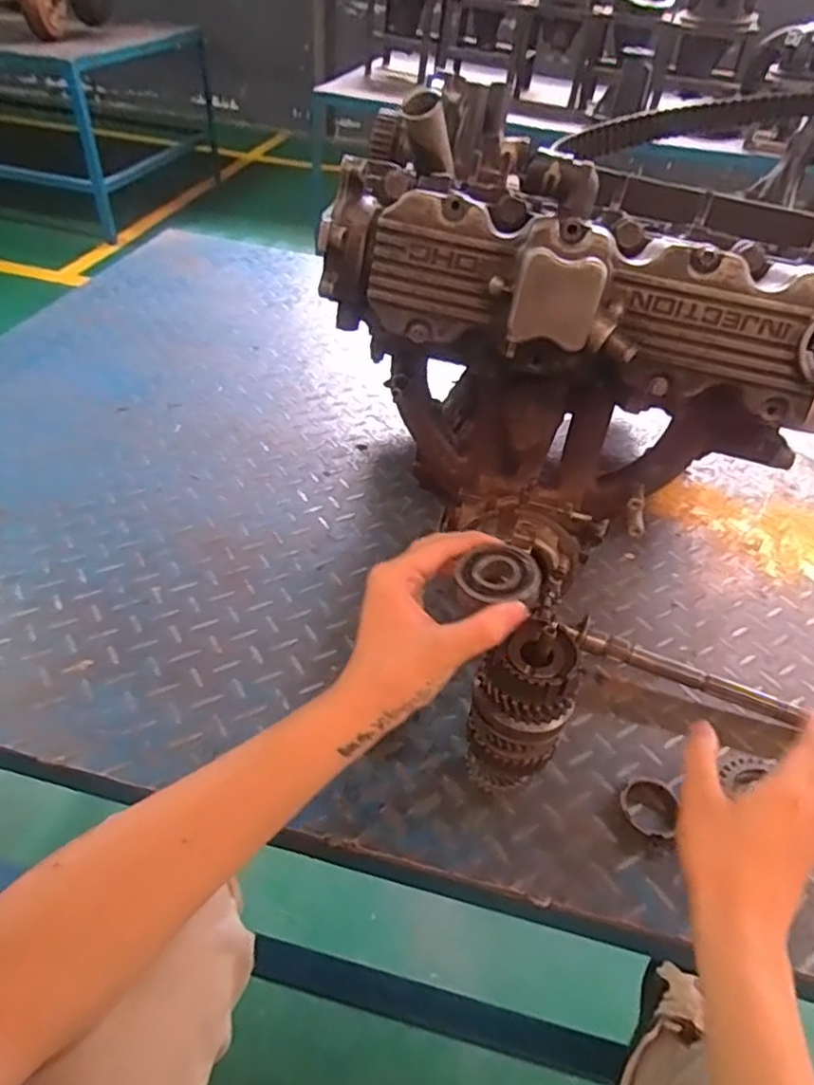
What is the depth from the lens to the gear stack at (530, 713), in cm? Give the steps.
Edges: (532, 615), (504, 789)
Real size across the line of sight ≈ 13.0 cm
Size in the image = √((532 − 504)² + (789 − 615)²) = 176 px
Focal length ≈ 650 px
Distance = focal length × real size ÷ size in the image = 650 × 13.0 ÷ 176 = 48.0 cm
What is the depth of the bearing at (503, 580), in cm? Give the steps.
Edges: (452, 576), (542, 576)
Real size across the line of sight ≈ 5.5 cm
Size in the image = 542 − 452 = 90 px
Distance = focal length × real size ÷ size in the image = 650 × 5.5 ÷ 90 = 39.7 cm
